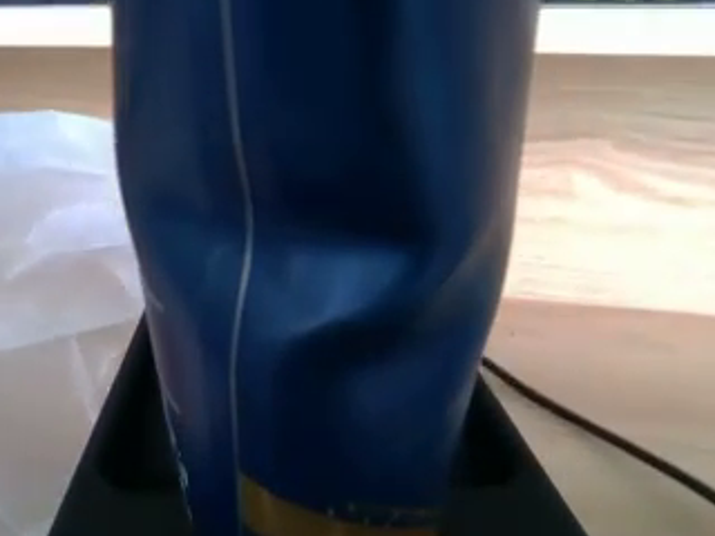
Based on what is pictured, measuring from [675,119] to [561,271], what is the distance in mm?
106

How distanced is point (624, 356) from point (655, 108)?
13.9 cm

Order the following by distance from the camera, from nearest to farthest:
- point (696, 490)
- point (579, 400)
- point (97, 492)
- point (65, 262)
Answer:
point (97, 492) → point (65, 262) → point (696, 490) → point (579, 400)

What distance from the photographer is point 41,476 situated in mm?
266

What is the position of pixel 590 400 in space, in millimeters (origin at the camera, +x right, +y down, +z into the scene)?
(115, 68, 393)

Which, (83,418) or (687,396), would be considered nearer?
(83,418)

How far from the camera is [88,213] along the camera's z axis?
0.266 m

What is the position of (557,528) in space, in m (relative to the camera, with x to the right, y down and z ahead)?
(0.020, 0.027, 0.078)

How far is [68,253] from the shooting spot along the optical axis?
10.68 inches

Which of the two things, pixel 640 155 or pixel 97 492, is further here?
pixel 640 155

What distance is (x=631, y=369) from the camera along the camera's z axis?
1.397ft

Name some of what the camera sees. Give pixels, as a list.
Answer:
- tube [325, 228]

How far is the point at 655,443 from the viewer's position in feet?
1.189

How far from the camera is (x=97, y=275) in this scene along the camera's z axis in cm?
28.1

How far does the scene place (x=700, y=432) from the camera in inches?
14.82

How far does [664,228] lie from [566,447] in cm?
17.8

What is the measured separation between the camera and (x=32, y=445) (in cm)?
27.4

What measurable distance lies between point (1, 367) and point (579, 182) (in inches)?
13.35
